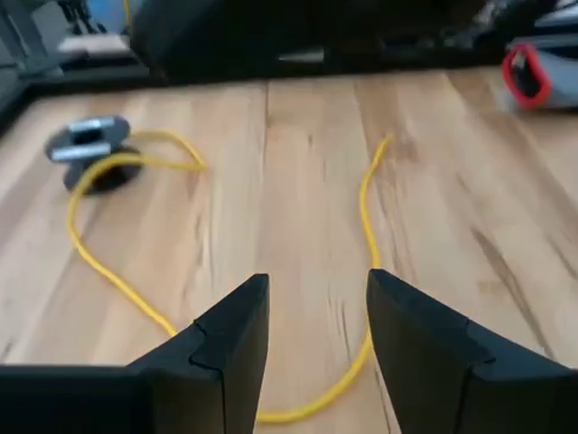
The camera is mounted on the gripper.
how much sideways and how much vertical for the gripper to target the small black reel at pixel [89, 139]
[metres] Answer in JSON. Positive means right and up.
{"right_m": -0.175, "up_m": 0.009}
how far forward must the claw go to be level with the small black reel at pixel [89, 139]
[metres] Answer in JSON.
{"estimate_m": 0.228}
